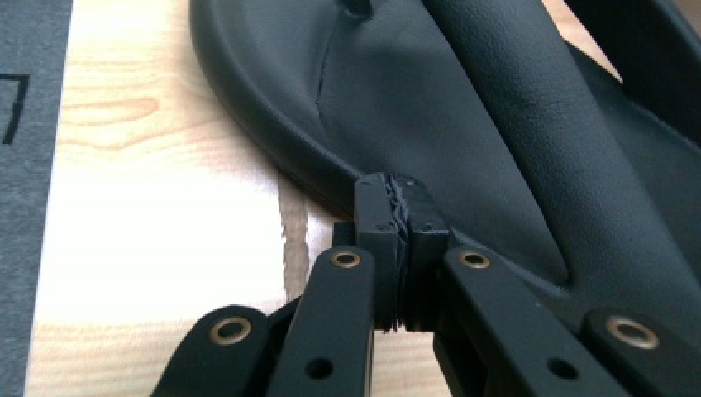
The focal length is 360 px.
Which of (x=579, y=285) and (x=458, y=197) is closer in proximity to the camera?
(x=579, y=285)

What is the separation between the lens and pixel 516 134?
0.087 m

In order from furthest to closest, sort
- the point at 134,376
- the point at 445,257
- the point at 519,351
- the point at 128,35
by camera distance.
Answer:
1. the point at 128,35
2. the point at 134,376
3. the point at 445,257
4. the point at 519,351

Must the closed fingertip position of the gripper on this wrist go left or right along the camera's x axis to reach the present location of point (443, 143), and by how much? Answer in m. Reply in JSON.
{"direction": "right", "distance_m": 0.023}

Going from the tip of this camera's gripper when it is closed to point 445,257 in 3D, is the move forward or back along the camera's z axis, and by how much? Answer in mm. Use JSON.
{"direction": "back", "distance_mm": 39}

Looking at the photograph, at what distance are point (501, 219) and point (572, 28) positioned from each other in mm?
149

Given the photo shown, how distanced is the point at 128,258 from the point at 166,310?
0.065 ft

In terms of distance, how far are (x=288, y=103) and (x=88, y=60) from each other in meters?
0.079

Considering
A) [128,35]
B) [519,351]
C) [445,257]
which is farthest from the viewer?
[128,35]

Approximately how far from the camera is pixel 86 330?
0.330 ft

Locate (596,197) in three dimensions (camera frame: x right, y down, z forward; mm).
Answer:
(58, 0, 84)

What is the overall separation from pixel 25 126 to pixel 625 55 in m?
1.016

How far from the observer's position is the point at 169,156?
0.398ft

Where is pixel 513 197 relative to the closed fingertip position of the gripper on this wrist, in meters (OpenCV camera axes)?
(0.042, -0.007, 0.003)

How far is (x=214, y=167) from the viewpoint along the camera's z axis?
4.86 inches

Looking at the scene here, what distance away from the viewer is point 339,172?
0.100 meters

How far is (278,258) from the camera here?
11.8 centimetres

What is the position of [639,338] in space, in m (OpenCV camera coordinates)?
(0.044, 0.022, 0.054)

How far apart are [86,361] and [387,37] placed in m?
0.148

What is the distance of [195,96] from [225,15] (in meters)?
0.034

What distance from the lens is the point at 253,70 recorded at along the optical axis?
10.4 cm

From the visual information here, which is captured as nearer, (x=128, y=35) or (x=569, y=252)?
(x=569, y=252)

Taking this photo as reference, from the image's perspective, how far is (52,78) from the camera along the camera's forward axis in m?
0.801

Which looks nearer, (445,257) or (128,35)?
(445,257)

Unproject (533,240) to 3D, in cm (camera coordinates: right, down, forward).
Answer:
(5.3, 1.2, 10.2)

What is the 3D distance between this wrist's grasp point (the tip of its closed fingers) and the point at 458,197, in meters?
0.026

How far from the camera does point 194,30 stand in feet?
0.371
